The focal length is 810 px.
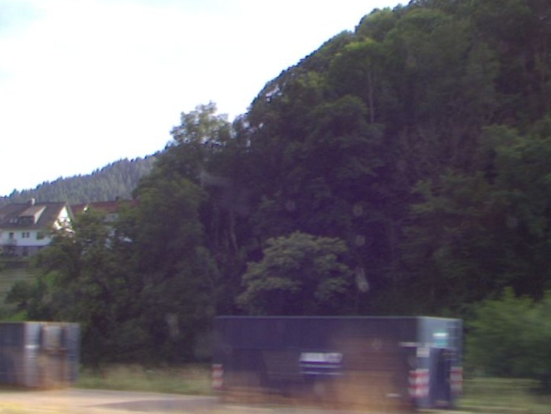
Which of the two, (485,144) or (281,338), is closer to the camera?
(281,338)

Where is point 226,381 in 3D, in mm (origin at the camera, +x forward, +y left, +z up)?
(24934, 1514, -5205)

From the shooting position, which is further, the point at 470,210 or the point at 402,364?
the point at 470,210

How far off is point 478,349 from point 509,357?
162 centimetres

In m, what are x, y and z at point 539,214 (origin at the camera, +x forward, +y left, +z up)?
(73.92, -24.06, -0.79)

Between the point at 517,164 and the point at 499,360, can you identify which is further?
the point at 517,164

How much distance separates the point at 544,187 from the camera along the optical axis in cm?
7757

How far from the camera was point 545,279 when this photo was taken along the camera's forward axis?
75.9 metres

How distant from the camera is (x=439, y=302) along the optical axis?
7740cm

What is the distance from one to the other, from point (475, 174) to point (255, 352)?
185 ft

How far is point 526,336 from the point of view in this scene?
32753 millimetres

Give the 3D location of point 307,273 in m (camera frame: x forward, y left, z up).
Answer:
(78.64, -3.15, -6.27)

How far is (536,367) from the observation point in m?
32.6

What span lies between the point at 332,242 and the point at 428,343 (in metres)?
55.0

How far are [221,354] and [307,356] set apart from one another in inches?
128

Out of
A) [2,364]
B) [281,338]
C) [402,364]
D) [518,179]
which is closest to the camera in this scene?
[402,364]

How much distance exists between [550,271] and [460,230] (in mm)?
8582

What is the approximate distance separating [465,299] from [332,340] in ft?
185

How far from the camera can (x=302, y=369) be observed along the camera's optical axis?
23335 mm

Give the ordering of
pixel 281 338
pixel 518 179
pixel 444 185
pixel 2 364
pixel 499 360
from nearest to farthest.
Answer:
pixel 281 338 < pixel 2 364 < pixel 499 360 < pixel 518 179 < pixel 444 185

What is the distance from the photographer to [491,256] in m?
75.5

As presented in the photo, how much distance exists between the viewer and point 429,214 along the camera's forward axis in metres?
72.7

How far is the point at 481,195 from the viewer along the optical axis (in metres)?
73.2
